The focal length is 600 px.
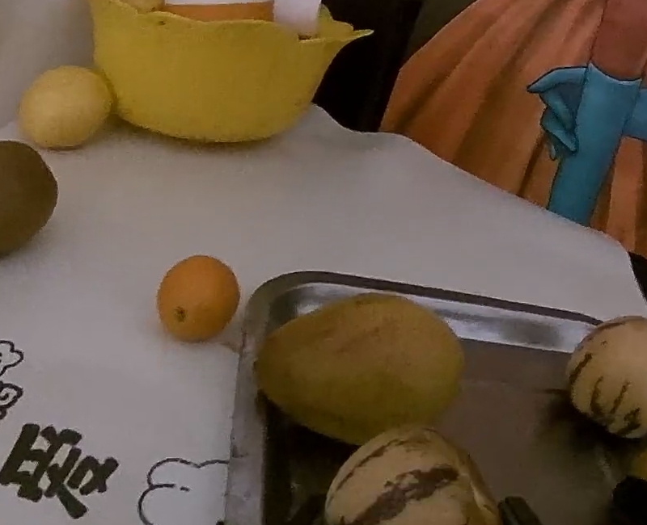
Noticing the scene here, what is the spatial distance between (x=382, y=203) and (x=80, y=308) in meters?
0.23

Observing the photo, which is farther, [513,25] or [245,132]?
[513,25]

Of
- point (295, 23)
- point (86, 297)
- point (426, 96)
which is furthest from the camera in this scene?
point (426, 96)

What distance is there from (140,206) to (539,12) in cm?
56.3

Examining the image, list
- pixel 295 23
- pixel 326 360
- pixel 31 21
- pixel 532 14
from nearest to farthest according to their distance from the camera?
pixel 326 360, pixel 31 21, pixel 295 23, pixel 532 14

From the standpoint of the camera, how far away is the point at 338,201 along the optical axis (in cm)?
40.3

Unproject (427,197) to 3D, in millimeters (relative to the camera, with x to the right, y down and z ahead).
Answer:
(78, -51, 455)

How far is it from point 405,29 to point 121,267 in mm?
562

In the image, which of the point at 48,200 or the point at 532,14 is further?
the point at 532,14

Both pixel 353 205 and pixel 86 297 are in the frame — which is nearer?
pixel 86 297

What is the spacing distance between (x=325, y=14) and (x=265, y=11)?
98mm

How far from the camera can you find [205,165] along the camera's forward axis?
401 mm

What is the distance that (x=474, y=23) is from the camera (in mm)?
691

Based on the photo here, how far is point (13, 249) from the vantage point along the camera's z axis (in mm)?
270

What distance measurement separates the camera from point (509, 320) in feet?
0.97

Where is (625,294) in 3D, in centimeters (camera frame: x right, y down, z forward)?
(22.5, 1.9, 41.0)

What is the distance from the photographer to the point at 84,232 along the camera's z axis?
0.980 ft

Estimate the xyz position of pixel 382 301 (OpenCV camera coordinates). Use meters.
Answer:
(0.020, 0.014, 0.207)

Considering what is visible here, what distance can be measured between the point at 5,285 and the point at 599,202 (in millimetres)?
725

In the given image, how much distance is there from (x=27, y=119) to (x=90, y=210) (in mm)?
103

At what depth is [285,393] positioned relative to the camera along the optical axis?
0.20 meters

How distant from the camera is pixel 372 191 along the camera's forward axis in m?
0.43

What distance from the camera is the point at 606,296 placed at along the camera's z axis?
0.40m
